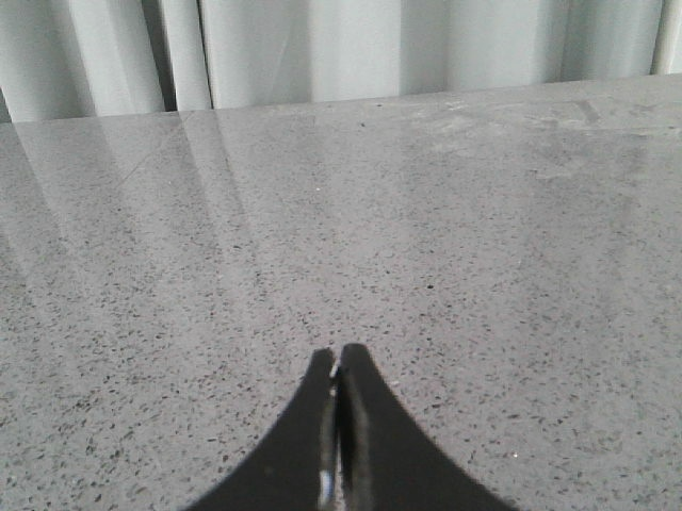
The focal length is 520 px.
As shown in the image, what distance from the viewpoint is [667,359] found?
21.7 cm

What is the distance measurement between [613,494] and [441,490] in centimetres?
13.6

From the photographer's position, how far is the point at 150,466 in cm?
19.0

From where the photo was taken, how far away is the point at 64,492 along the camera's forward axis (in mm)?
183

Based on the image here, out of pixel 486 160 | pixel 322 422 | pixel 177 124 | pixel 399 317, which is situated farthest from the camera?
pixel 177 124

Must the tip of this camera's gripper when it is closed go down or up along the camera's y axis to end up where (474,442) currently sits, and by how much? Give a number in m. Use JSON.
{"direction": "down", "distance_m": 0.039}

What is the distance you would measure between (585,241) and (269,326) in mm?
188

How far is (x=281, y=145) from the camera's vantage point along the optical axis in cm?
51.1

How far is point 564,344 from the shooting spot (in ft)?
0.75

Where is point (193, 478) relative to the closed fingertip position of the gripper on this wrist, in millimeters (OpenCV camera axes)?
(-53, 50, 68)

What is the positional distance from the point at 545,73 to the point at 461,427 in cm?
56.7

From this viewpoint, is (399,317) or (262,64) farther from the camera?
(262,64)

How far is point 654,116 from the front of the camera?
49.5 centimetres

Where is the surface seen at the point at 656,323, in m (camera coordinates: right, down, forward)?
(0.143, 0.036, 0.237)

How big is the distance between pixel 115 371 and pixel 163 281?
74 mm

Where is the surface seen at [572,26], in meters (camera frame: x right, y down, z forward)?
(0.284, -0.262, 0.639)

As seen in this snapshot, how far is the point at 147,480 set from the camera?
0.18 m

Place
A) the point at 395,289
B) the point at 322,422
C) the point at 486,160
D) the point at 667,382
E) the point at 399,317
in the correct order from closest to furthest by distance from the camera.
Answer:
the point at 322,422
the point at 667,382
the point at 399,317
the point at 395,289
the point at 486,160

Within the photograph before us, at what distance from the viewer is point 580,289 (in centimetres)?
26.4

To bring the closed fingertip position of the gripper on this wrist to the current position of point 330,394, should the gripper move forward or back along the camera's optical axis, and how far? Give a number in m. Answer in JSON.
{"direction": "back", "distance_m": 0.026}

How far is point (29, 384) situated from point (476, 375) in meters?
0.19

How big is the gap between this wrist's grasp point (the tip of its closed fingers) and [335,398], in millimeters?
27

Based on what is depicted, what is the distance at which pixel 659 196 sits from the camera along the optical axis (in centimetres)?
34.9

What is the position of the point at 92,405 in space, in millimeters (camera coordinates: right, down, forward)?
(-102, 67, 220)

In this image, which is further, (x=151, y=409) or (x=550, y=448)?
(x=151, y=409)

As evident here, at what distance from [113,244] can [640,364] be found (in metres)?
0.31

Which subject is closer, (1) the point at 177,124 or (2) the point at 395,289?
(2) the point at 395,289
